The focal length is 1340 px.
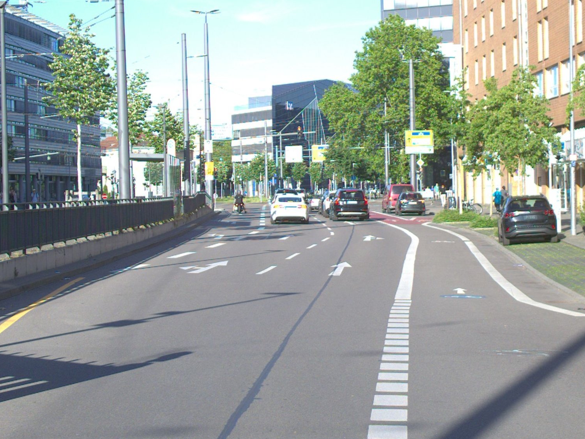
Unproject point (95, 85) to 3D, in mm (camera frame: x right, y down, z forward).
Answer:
(-5201, -3513, 35141)

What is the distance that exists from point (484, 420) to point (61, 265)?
715 inches

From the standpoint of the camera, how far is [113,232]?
1350 inches

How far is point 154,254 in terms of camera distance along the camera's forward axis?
36.1 metres

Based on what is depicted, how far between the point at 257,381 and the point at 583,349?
14.2ft

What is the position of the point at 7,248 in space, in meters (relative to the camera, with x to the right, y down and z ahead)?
(-4.79, 0.48, 22.36)

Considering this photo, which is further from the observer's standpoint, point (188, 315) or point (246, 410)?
point (188, 315)

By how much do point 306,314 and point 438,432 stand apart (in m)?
9.44

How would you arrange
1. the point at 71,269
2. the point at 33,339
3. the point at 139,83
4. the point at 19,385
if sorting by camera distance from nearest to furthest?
the point at 19,385 < the point at 33,339 < the point at 71,269 < the point at 139,83

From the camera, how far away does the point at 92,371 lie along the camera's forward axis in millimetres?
11826

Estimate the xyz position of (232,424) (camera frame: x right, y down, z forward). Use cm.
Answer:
(-41, 140, 920)

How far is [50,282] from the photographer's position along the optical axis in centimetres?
2296

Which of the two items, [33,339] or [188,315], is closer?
[33,339]

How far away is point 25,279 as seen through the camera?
23056 mm

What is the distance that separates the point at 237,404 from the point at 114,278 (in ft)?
53.3

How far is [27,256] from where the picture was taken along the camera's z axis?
2416 cm

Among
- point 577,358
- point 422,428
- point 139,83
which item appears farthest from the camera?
point 139,83

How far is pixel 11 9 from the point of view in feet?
78.9

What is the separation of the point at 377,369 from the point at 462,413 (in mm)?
2452

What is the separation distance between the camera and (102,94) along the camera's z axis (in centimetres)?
3525

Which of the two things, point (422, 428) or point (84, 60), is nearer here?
point (422, 428)

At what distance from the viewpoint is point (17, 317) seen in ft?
56.5

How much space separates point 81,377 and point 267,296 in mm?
10226
